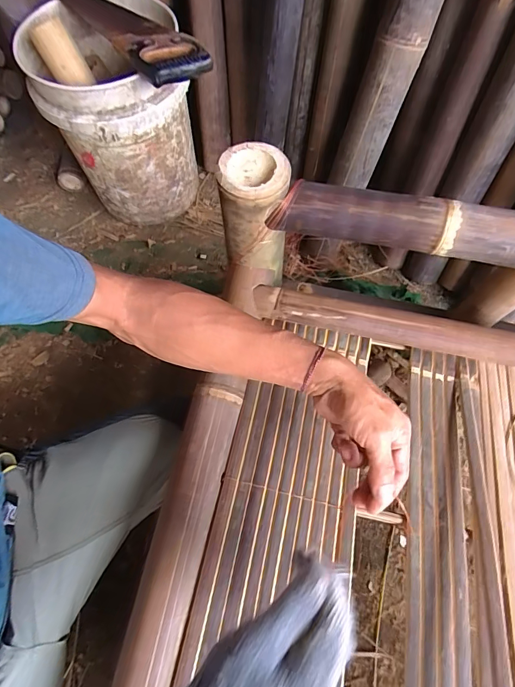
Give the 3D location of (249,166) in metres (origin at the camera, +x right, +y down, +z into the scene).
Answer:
(-0.009, -0.199, 0.429)

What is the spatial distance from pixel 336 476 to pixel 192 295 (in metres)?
0.265

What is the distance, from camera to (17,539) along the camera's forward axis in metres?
0.441

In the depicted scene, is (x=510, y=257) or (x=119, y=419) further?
(x=119, y=419)

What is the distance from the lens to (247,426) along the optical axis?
477 millimetres

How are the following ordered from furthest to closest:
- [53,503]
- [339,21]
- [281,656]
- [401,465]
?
[339,21] → [53,503] → [401,465] → [281,656]

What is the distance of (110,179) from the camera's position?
0.833 meters

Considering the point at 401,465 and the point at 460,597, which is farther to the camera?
the point at 460,597

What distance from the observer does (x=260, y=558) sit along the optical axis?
1.367 feet

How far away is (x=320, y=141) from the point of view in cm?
77.3

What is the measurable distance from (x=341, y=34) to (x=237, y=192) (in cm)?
46.0

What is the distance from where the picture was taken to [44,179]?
41.64 inches

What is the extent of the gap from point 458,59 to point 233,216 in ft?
1.670

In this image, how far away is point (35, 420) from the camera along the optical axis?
0.795 m

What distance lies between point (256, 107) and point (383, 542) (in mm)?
891

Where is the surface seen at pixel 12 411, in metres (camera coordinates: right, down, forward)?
(-0.508, 0.140, 0.801)

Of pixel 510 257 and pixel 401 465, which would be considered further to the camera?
pixel 510 257

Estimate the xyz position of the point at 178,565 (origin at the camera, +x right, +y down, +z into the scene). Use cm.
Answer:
(-8.4, 23.6, 41.4)

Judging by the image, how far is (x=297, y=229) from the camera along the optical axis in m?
0.453

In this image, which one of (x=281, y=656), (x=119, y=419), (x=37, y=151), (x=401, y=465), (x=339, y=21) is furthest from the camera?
(x=37, y=151)

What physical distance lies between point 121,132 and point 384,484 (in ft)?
2.406

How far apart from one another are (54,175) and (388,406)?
1.119m

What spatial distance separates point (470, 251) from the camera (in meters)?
0.430
